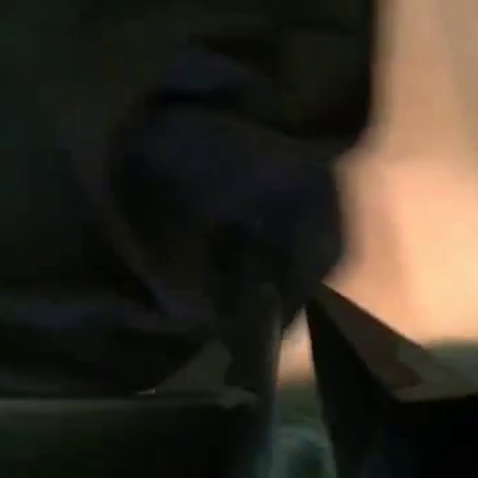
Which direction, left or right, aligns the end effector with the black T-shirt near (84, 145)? The black T-shirt near (84, 145)? left.
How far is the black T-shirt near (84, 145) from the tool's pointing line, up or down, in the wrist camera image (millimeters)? A correction of 28 millimeters up.
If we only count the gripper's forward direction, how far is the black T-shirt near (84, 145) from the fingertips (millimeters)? The black T-shirt near (84, 145): 98 millimeters.
